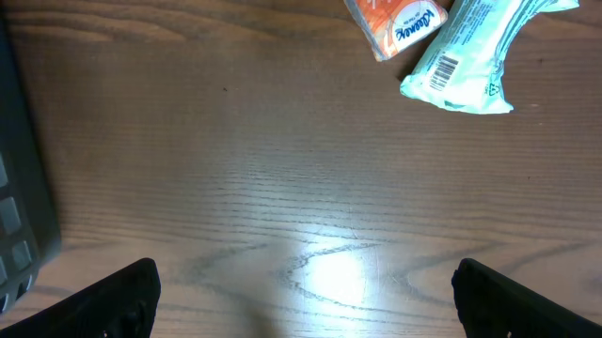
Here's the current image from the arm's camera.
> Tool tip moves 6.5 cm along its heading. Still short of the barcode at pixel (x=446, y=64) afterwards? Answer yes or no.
Yes.
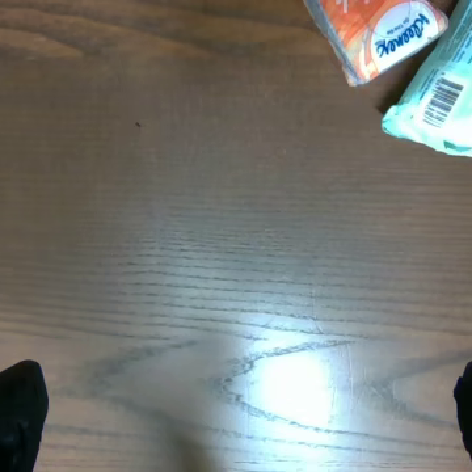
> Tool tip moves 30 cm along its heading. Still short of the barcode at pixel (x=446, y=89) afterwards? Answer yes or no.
No.
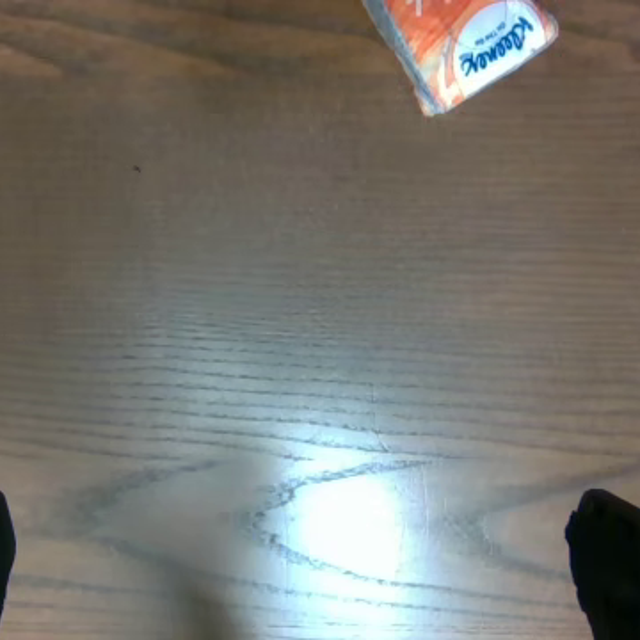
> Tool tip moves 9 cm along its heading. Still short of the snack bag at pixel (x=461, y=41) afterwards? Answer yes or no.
Yes.
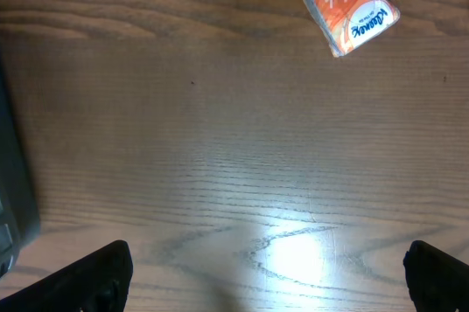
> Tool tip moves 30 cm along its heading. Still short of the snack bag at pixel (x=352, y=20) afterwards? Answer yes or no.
No.
